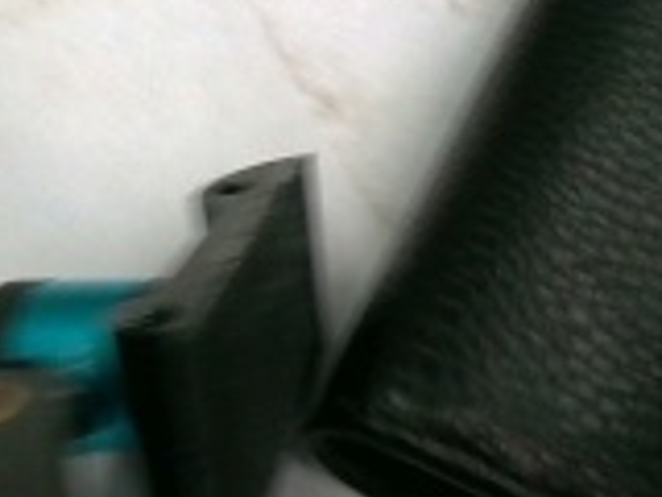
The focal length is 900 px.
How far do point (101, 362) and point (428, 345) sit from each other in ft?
0.104

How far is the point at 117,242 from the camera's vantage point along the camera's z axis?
111 mm

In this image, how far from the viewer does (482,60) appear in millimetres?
130

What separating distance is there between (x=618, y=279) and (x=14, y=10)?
0.085m

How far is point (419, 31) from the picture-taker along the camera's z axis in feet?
0.434

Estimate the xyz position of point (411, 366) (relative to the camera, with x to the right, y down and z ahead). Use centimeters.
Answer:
(0.8, 1.2, 9.0)

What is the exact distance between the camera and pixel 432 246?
92 mm

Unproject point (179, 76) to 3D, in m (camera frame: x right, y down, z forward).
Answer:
(-0.019, -0.022, 0.124)

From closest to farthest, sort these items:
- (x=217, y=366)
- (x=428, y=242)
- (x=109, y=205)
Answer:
(x=217, y=366) < (x=428, y=242) < (x=109, y=205)

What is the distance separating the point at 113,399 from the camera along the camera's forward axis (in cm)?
7.7

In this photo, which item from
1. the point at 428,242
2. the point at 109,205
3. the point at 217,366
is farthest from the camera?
the point at 109,205

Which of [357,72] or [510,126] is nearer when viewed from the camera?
[510,126]

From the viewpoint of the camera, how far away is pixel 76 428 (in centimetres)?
7.4

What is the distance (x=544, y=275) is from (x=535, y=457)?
0.019m

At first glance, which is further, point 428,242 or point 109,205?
point 109,205

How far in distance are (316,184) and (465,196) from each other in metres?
0.027

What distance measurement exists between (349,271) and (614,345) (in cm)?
3.6

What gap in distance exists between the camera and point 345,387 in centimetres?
8.5

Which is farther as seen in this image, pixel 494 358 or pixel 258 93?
pixel 258 93

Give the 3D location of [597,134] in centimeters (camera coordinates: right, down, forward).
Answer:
(2.9, -1.3, 9.6)

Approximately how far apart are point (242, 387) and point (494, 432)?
28 mm

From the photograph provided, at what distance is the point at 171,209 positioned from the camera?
0.114 meters

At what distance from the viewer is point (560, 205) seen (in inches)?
3.68
